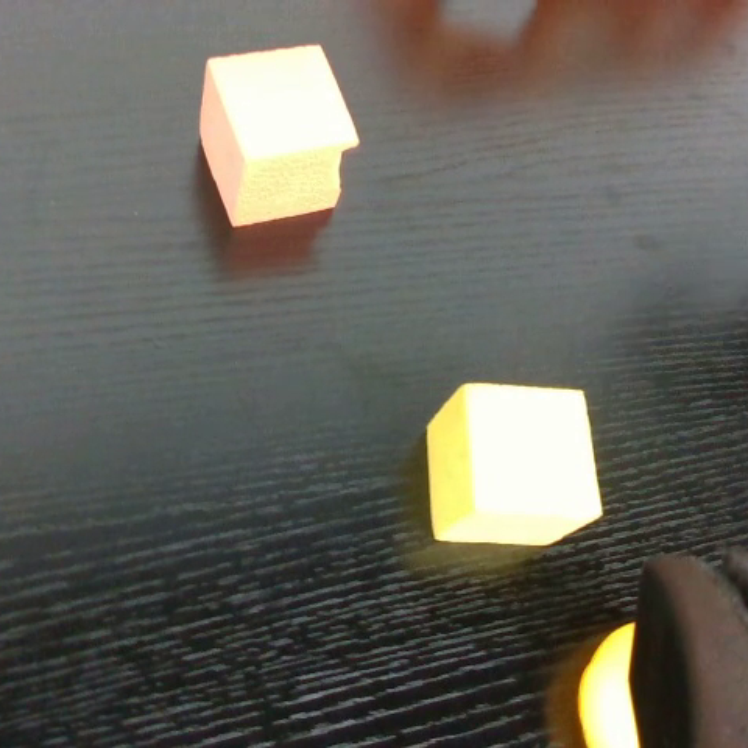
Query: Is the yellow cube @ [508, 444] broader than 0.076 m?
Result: No
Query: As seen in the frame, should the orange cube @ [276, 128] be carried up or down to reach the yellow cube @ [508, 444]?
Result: down
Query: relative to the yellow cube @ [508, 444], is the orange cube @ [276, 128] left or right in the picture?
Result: left
